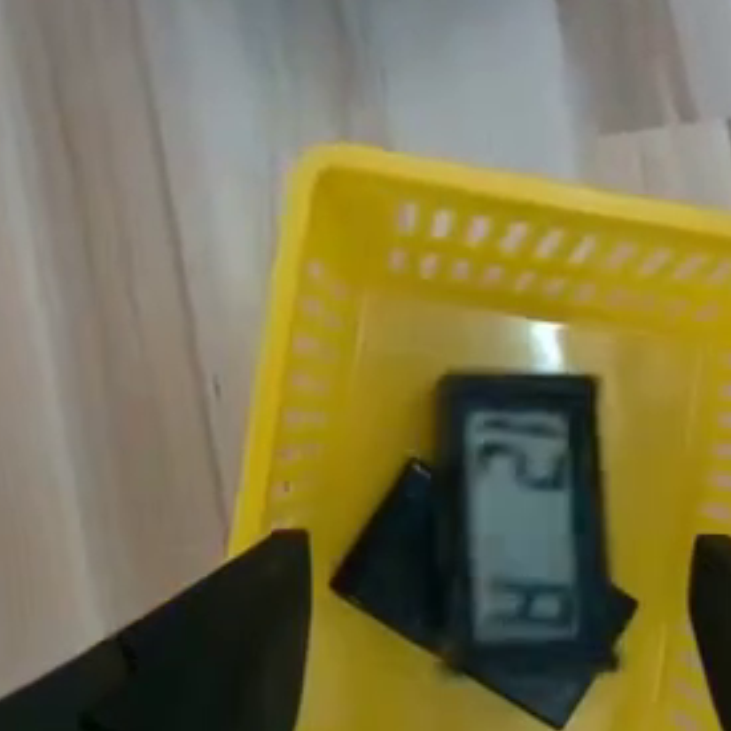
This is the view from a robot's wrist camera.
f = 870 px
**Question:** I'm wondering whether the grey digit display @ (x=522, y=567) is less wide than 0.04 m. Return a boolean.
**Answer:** true

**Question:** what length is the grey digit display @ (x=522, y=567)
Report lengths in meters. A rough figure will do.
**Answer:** About 0.05 m.

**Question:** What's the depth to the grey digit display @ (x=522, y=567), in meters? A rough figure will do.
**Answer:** Estimated at 0.18 m.

